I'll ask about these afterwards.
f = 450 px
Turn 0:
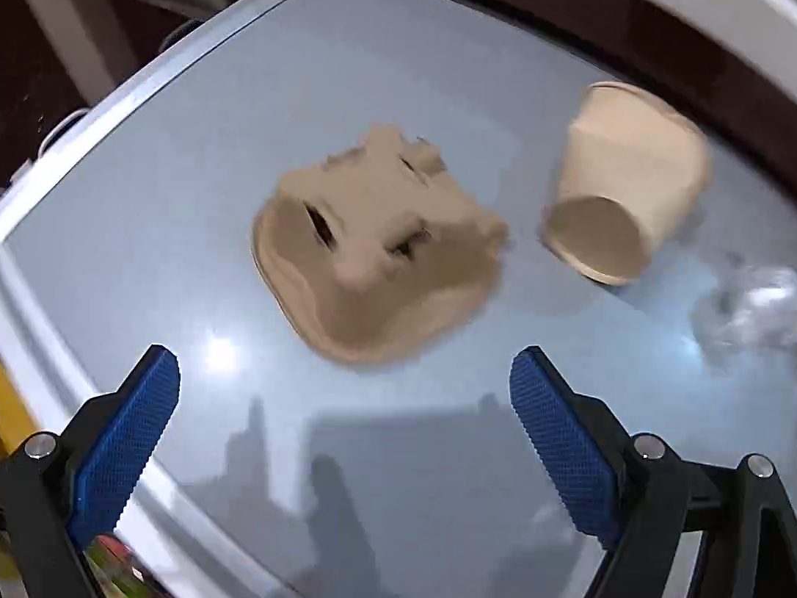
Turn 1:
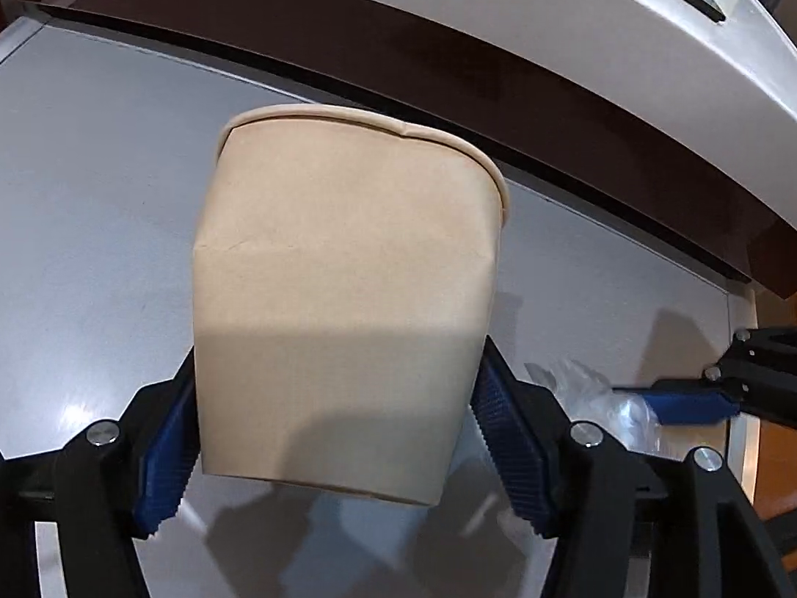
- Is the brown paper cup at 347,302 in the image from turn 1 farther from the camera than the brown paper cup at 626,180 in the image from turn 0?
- No.
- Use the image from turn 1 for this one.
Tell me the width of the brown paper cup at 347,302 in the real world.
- 2.6 inches.
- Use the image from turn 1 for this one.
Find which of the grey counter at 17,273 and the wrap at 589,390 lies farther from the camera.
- The grey counter.
